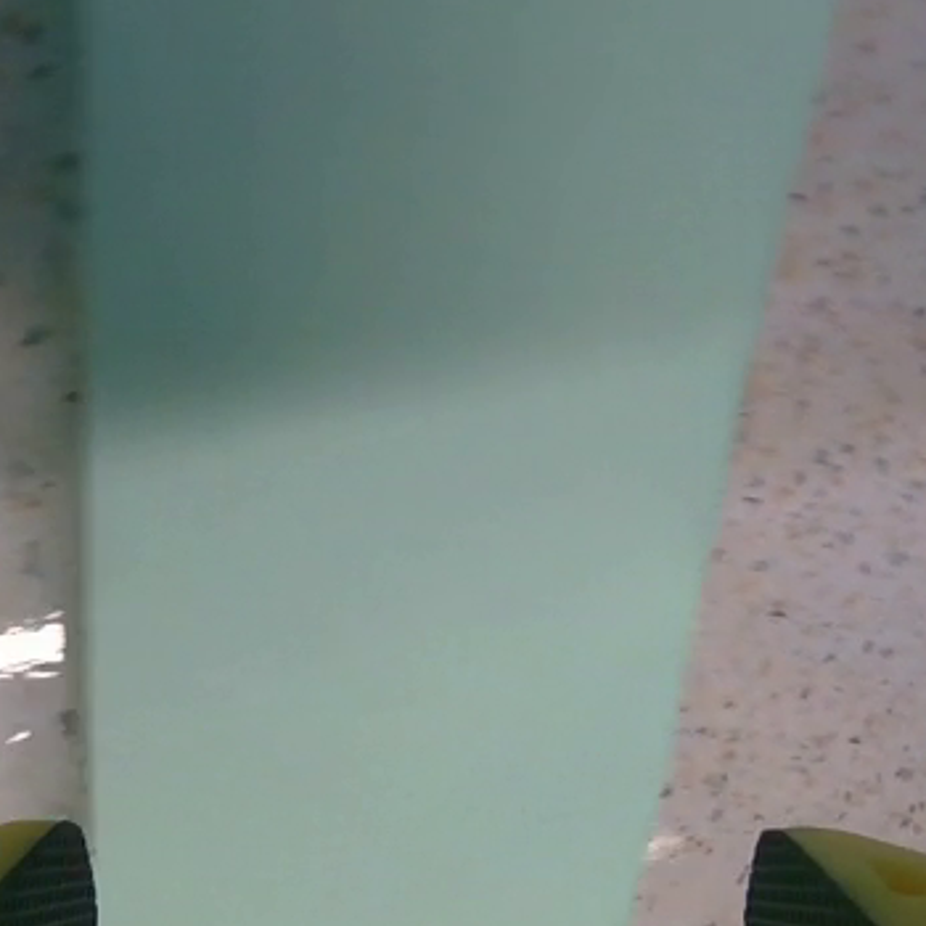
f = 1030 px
1. Give me the range from the camera to the paper located at (406, 445). Use cm. Number only.
14.7
2. Relative to the gripper, how far over to the left or right is the paper located at (406, 445)? Use cm.
0.2 to the left
3. image from the wrist: is it up or down to get on the paper located at (406, 445)
up
